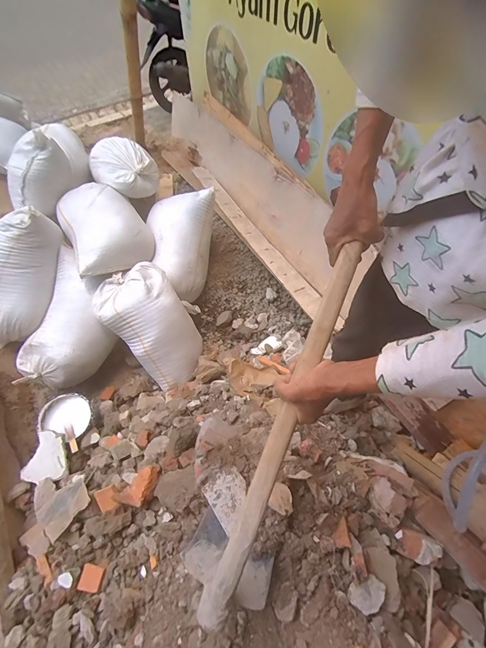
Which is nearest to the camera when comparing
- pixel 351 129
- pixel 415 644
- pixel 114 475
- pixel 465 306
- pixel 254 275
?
pixel 465 306

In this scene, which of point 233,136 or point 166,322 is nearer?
point 166,322

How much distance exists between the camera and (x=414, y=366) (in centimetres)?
32.5

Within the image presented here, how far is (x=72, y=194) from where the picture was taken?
1203 millimetres

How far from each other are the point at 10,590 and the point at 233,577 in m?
0.67

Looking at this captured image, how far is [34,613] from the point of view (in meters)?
0.71

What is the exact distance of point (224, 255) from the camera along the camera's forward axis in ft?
5.26

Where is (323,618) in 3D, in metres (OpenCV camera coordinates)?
(0.152, 0.552, 0.560)

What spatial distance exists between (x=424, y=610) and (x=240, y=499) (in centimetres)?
43.4

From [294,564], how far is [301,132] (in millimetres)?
1471

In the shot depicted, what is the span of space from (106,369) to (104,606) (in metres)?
0.83

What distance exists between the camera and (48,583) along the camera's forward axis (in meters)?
0.72

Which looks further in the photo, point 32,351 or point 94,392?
point 94,392

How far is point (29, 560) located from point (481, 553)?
3.700 ft

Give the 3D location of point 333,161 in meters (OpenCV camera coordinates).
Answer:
(0.365, -0.654, 1.202)

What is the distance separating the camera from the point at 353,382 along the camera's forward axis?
38.7cm

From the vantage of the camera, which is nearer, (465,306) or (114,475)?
(465,306)

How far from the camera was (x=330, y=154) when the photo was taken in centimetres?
119.7

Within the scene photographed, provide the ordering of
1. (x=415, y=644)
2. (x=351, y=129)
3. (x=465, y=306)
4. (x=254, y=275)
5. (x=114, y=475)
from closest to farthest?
(x=465, y=306), (x=415, y=644), (x=114, y=475), (x=351, y=129), (x=254, y=275)

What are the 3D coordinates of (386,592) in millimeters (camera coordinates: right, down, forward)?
(279, 523, 581)

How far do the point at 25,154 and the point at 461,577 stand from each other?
1.93 meters

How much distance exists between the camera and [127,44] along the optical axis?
4.273 feet

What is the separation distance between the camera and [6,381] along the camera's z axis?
1.20 meters
